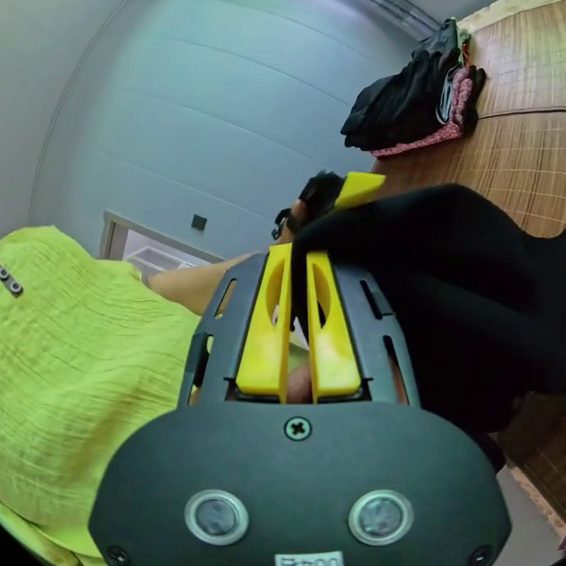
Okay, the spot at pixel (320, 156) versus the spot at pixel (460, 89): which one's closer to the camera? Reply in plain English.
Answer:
It looks like the spot at pixel (460, 89) is nearer.
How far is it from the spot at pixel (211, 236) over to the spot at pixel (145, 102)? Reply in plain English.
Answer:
121 cm or so.
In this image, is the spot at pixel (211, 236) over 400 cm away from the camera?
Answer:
No.
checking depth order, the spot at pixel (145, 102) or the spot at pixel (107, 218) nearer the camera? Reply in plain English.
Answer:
The spot at pixel (145, 102) is nearer the lens.
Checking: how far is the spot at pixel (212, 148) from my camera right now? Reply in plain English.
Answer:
Estimated at 144 cm.
